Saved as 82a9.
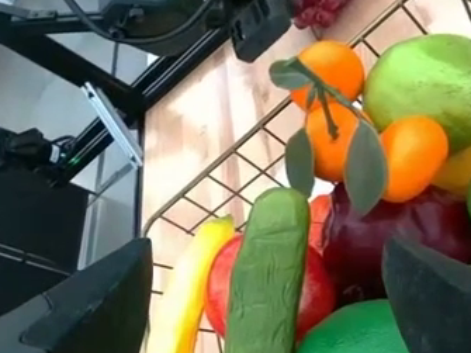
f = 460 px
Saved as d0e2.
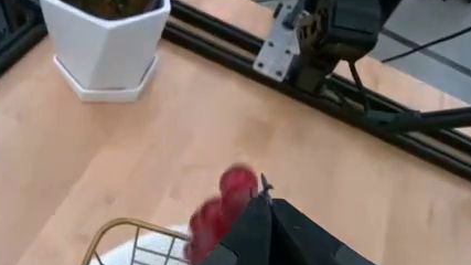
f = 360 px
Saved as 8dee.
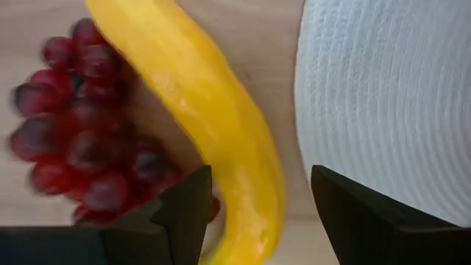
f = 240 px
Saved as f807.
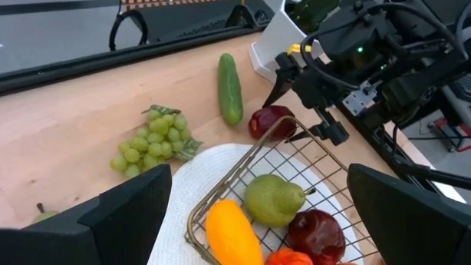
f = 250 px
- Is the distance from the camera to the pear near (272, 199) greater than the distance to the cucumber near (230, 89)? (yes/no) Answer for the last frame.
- no
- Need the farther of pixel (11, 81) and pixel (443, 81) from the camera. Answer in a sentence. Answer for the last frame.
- Pixel (443, 81), it's more distant.
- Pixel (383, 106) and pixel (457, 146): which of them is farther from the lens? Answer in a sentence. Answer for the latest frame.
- Pixel (457, 146) is more distant.
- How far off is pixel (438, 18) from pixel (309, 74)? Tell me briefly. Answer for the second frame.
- Looks like 2405 mm.
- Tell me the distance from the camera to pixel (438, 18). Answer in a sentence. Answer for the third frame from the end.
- It's 2452 mm away.
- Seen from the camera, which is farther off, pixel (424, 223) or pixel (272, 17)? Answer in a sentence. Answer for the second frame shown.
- That's pixel (272, 17).
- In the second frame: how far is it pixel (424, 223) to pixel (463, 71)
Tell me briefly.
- Close to 2108 mm.
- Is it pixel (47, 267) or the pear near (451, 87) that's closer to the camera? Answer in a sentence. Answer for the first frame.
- The closer one is the pear near (451, 87).
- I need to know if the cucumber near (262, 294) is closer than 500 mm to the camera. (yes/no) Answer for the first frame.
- yes
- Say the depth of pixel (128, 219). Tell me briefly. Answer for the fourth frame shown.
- About 74 mm.
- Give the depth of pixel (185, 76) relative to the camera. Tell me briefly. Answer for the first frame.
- Roughly 698 mm.
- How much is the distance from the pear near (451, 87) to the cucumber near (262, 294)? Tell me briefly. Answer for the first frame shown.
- Around 137 mm, point to point.
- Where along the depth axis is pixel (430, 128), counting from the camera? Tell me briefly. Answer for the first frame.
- 216 mm, roughly.
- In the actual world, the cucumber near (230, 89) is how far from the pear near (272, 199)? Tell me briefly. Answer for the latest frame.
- Close to 217 mm.
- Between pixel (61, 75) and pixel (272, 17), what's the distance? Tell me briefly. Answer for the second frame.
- About 370 mm apart.
